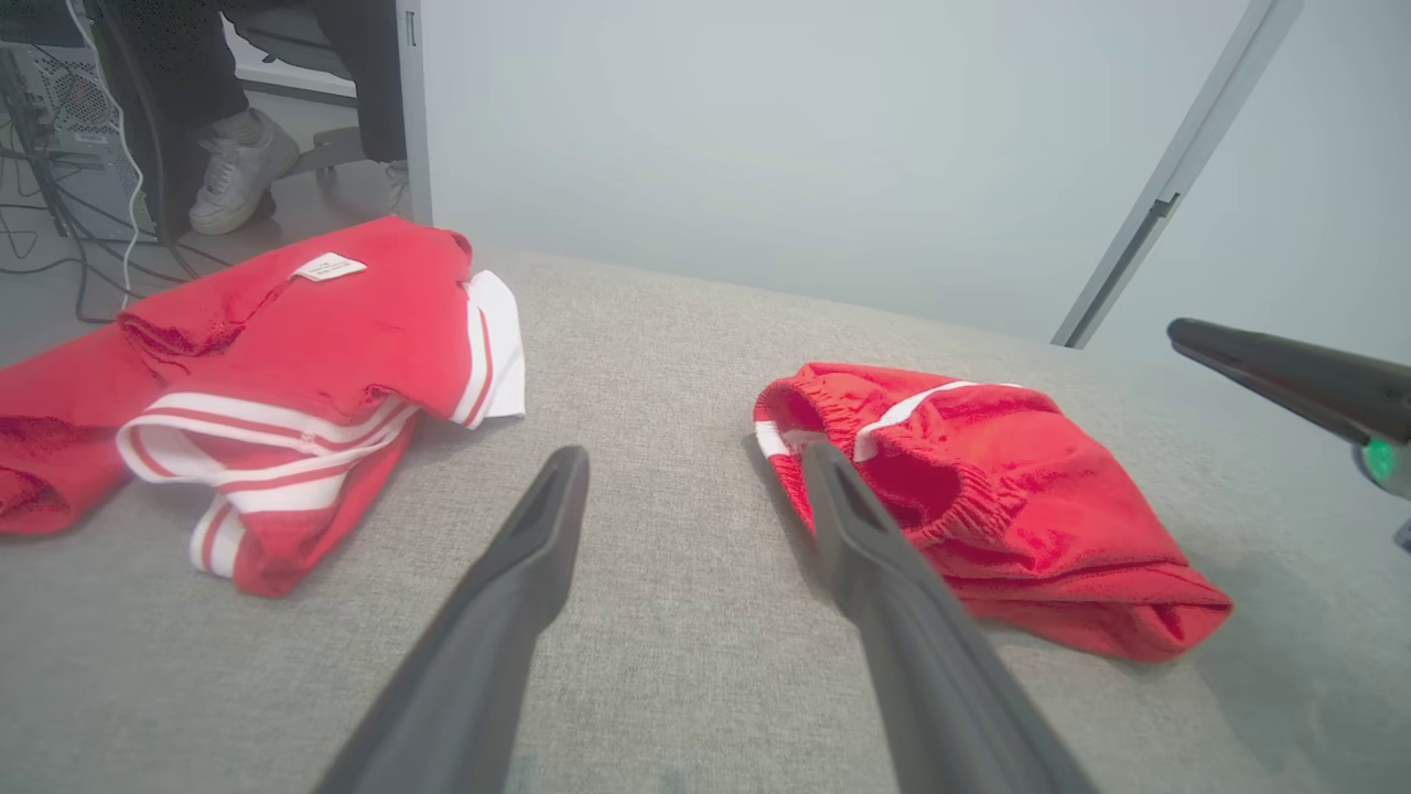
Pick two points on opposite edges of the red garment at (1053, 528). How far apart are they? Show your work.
Physical span ≈ 20.5 cm
Edge pixels: (776, 381), (1224, 619)
Span in the image = sqrt((1224 - 776)^2 + (619 - 381)^2) = 507 px
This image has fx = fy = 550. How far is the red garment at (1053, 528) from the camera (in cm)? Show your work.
Distance = focal length * physical span / span in the image = 550 * 20.5 / 507 = 22.2 cm
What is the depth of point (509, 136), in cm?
68.6
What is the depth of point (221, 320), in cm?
23.5
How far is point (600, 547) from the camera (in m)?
0.216
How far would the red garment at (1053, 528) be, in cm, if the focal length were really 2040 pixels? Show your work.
Distance = focal length * physical span / span in the image = 2040 * 20.5 / 507 = 82.5 cm
